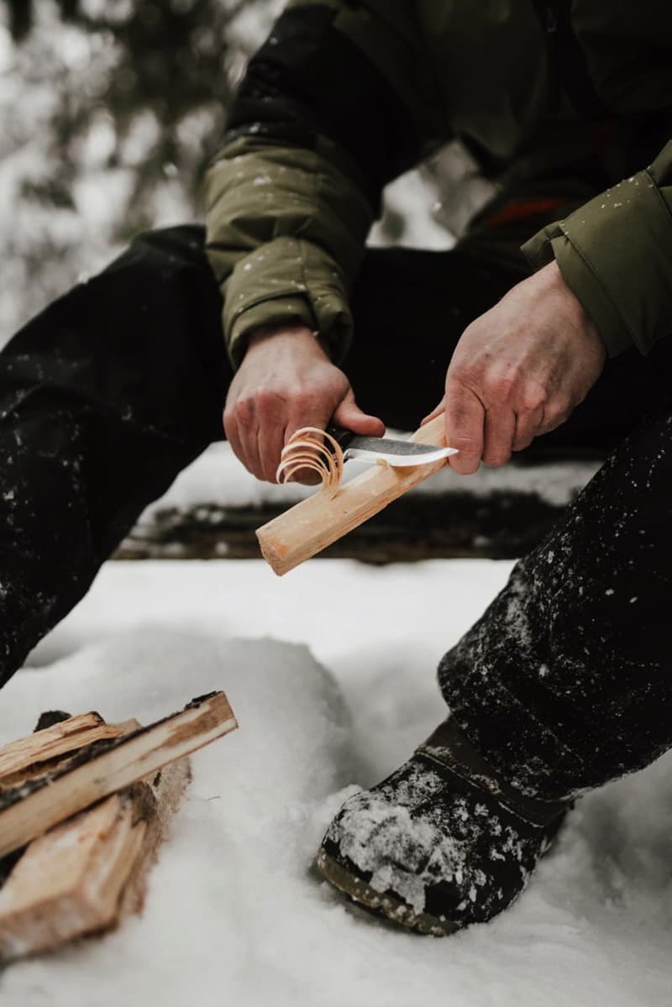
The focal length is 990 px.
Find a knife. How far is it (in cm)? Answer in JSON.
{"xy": [387, 449], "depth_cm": 81.1}
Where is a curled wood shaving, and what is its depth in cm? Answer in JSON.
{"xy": [312, 457], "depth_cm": 82.7}
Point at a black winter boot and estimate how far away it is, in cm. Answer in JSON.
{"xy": [438, 839], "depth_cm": 79.4}
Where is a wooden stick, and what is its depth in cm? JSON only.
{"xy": [343, 507], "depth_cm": 78.7}
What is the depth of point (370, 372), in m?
1.09
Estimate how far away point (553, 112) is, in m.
1.03
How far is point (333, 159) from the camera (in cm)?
108.8
